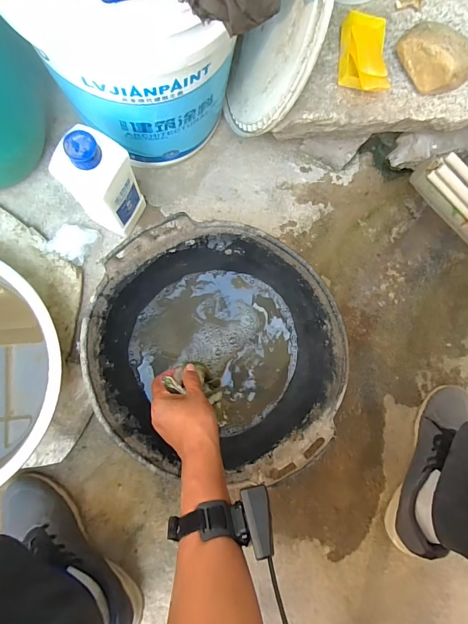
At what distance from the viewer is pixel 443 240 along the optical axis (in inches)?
29.44

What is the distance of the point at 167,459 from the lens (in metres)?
0.514

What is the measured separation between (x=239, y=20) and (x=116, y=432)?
0.490 m

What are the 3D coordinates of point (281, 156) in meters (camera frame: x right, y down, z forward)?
(0.095, -0.307, 0.685)

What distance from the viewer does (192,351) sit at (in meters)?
0.618

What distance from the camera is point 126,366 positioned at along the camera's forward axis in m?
0.585

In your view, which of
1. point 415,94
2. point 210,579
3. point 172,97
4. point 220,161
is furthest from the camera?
point 220,161

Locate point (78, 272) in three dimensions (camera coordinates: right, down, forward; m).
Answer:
(-0.281, -0.071, 0.623)

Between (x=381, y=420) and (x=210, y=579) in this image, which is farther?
(x=381, y=420)

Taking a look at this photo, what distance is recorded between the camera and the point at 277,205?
2.236ft

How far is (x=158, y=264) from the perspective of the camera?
0.575 metres

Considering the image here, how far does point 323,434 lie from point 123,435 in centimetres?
29.2

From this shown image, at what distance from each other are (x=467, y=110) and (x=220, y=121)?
425mm

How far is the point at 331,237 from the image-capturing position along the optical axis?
70.8cm

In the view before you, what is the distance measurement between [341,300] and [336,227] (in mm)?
149

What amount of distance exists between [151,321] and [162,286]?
6.5 centimetres

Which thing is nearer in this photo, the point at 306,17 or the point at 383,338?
the point at 306,17

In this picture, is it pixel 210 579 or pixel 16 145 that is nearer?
pixel 210 579

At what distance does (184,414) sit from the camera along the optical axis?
0.451 meters

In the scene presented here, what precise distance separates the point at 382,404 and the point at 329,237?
349 millimetres

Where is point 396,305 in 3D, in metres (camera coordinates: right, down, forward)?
(0.337, -0.013, 0.720)

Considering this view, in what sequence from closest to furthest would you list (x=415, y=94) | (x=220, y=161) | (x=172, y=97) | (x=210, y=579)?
1. (x=210, y=579)
2. (x=172, y=97)
3. (x=415, y=94)
4. (x=220, y=161)

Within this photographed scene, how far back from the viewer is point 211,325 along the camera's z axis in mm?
630
